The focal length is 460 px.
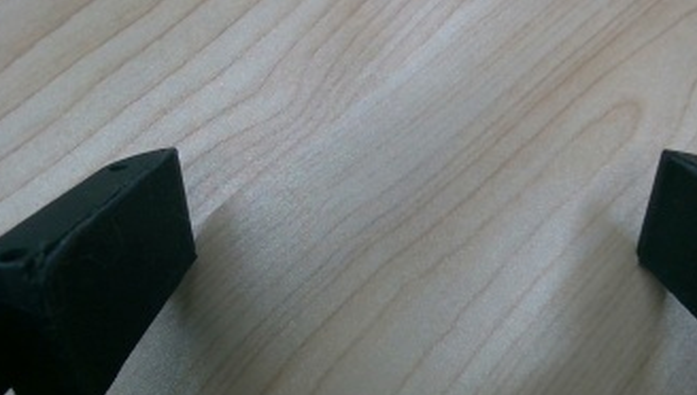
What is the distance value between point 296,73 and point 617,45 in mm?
85

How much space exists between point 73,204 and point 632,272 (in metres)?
0.11

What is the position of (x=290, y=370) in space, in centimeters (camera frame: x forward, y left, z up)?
(9.6, 1.2, -3.5)

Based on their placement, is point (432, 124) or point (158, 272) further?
point (432, 124)

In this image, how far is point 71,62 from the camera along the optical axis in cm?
12.2

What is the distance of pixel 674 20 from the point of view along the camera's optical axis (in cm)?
11.8

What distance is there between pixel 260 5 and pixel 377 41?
34 mm

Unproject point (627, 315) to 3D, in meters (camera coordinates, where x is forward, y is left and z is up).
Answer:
(0.095, -0.060, -0.026)

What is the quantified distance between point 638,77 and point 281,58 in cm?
9.3

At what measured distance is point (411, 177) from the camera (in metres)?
0.11

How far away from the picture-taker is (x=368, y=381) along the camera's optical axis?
0.10 metres

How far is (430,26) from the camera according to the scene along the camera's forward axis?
0.12 metres

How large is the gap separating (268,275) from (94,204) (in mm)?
42

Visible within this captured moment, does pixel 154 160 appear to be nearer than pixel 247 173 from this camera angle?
Yes

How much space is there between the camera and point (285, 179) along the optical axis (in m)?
0.11

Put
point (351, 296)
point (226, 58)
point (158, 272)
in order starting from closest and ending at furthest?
point (158, 272)
point (351, 296)
point (226, 58)

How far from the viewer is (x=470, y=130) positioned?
0.363ft

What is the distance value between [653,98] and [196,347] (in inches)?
4.86

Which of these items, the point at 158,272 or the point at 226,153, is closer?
the point at 158,272

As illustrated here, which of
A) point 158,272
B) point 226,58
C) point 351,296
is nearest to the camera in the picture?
point 158,272

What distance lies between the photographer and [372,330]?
0.320 feet

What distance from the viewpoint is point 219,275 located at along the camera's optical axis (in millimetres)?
103

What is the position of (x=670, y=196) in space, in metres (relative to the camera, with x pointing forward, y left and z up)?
(0.077, -0.057, 0.000)
